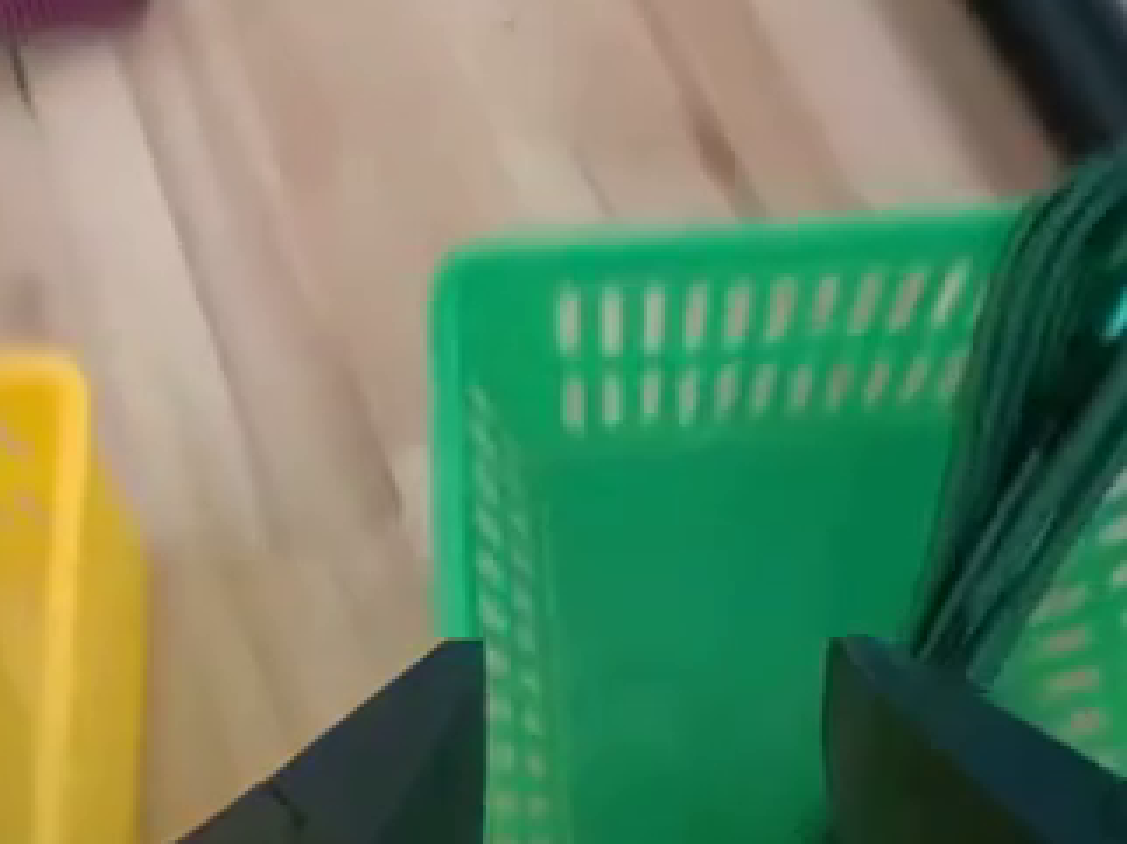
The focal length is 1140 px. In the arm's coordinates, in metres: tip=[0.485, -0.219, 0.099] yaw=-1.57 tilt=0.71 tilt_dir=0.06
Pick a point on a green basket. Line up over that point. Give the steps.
Green basket: at (670, 555)
Where the gripper would land: (643, 784)
Gap right in the image ~ 0.006 m
Gap up in the image ~ 0.042 m
Image right, in the arm's axes = (cos(yaw), sin(yaw)) = (cos(-1.57), sin(-1.57)) = (0.001, -1.000)
Image up, in the arm's axes = (-sin(yaw), cos(yaw)) = (1.000, 0.001)
Move = gap right * image right + gap up * image up = 0.006 * (0.001, -1.000) + 0.042 * (1.000, 0.001) = (0.042, -0.006) m
New position = tip + move = (0.485, -0.219) + (0.042, -0.006) = (0.527, -0.225) m
Length of the move = sqrt(0.042**2 + (-0.006)**2) = 0.042 m
Lined up to begin with (within 0.02 m)? 0.042 >= 0.02, so no
